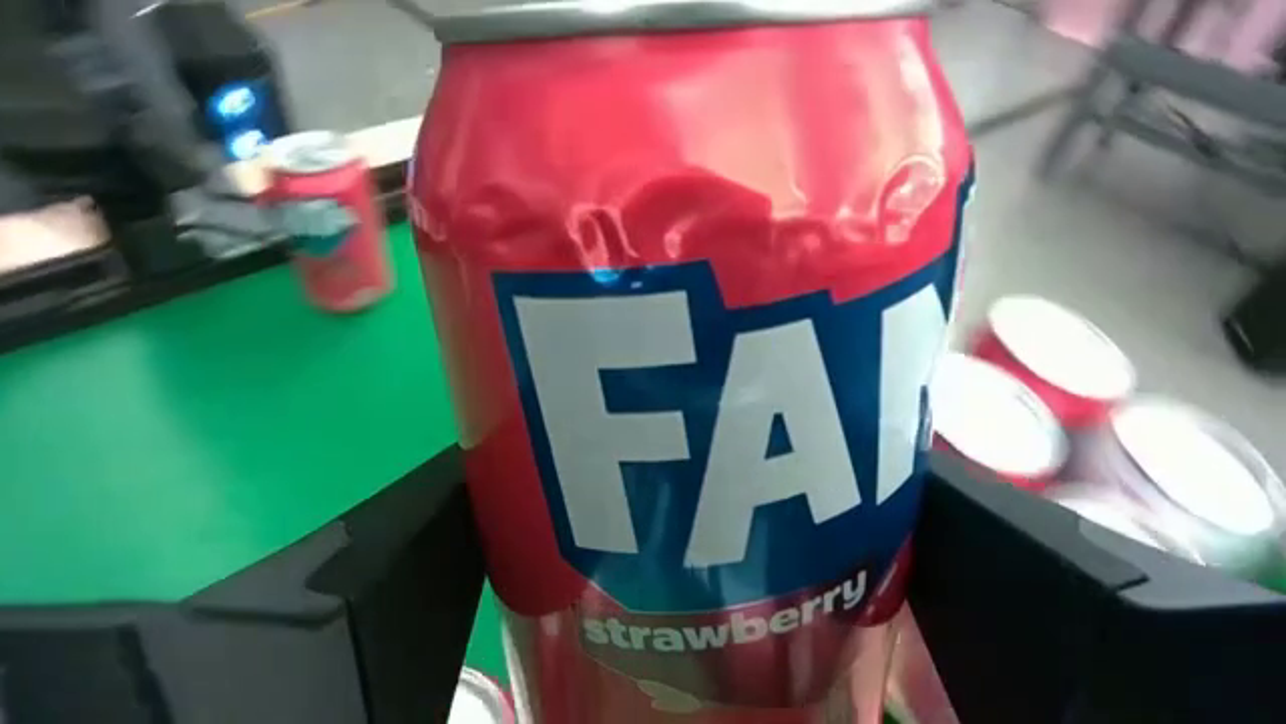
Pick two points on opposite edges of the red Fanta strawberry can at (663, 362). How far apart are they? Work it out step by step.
Physical span ≈ 4.9 cm
Opposite edges: (447, 362), (933, 362)
Span in the image = 933 - 447 = 486 px
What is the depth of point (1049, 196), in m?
2.459
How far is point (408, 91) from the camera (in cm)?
252.5
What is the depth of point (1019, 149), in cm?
270.5
